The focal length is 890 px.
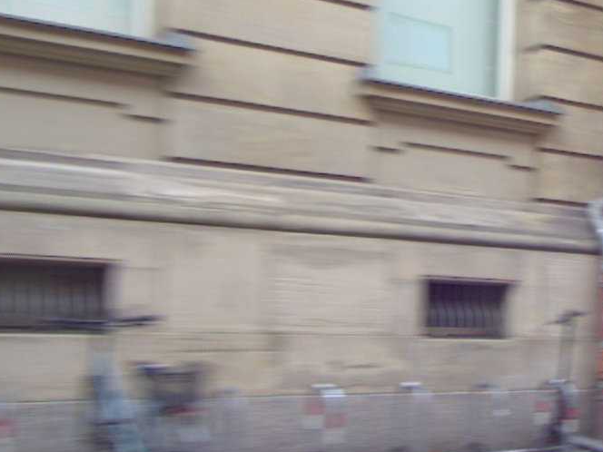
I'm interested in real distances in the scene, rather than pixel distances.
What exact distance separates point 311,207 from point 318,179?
1.08ft

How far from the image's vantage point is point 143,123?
7146mm

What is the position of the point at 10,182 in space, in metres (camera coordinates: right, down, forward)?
(-1.90, -0.25, 6.56)

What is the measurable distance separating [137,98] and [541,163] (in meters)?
3.62

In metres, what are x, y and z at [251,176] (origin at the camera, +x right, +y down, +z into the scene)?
(-0.36, -0.36, 7.27)

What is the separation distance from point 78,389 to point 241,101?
2614 millimetres

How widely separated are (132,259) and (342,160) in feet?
6.29

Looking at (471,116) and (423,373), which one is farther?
(471,116)

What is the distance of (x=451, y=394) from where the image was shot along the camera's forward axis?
24.6 feet

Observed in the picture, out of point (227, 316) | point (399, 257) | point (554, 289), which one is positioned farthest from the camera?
point (554, 289)

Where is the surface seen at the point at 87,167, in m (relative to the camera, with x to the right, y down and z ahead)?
(-1.46, -0.37, 6.81)

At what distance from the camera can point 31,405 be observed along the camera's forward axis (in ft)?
21.0

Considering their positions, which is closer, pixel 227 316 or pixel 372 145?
pixel 227 316

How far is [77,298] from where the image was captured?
6.80 meters

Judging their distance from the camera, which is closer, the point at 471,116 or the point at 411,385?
the point at 411,385

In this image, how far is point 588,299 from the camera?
811 centimetres

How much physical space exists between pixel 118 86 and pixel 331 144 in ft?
5.42

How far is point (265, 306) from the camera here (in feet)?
23.1

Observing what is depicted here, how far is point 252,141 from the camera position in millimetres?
7326

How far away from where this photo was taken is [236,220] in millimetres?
7030

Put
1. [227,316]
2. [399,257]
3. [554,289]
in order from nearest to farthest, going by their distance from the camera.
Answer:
[227,316], [399,257], [554,289]

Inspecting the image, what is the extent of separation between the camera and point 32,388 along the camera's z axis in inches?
252

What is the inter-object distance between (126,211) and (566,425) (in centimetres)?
375
